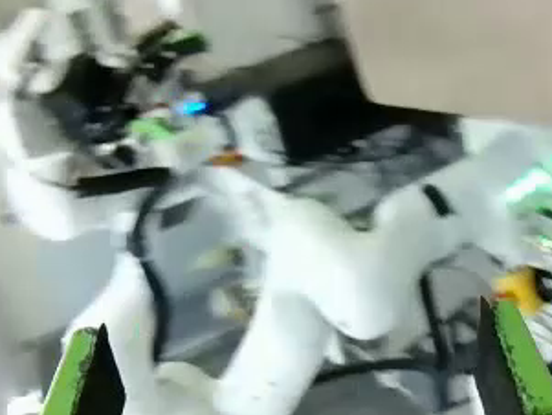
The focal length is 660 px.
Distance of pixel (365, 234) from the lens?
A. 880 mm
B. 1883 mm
A
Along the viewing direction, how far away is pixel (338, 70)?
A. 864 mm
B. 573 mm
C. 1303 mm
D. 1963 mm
D
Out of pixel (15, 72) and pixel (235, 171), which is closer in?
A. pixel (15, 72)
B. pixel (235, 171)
A
